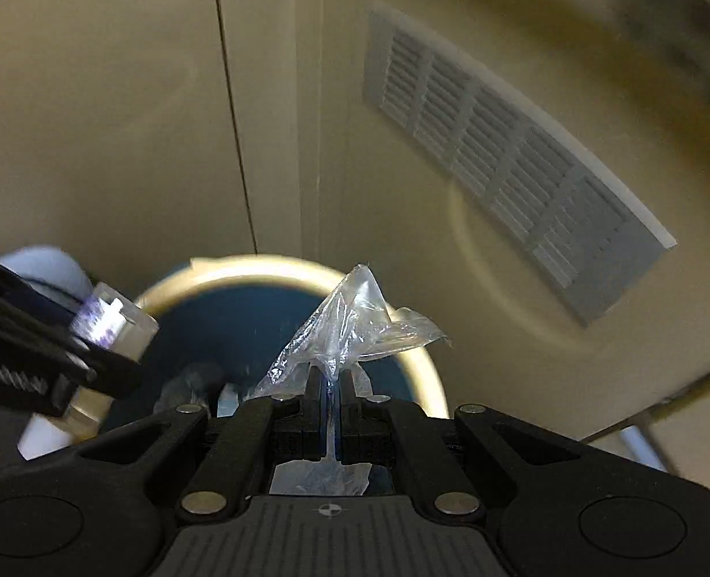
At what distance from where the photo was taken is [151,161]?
36.0cm

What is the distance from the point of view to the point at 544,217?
8.83 inches

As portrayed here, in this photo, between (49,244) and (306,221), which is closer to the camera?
(49,244)

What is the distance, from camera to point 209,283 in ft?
1.11

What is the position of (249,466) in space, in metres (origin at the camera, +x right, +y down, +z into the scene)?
(-0.018, 0.030, 0.067)

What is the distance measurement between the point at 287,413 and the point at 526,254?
202 mm

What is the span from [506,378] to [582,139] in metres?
0.21

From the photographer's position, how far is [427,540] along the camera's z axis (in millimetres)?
49

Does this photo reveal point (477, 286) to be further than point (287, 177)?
No

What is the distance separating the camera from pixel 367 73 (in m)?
0.29

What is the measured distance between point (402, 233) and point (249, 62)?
0.686ft

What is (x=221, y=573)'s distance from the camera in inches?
1.62

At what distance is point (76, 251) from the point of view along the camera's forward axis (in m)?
0.38

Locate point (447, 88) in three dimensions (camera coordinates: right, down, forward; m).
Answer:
(0.057, -0.121, 0.236)

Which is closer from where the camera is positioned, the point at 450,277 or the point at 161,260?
the point at 450,277

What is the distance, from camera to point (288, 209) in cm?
54.3

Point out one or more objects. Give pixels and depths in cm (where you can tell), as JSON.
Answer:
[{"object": "metal leg", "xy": [640, 446], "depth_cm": 22.0}, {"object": "bottle", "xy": [112, 321]}, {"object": "crumpled clear plastic wrapper", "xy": [353, 325]}, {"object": "bin", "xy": [233, 319], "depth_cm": 40.0}]
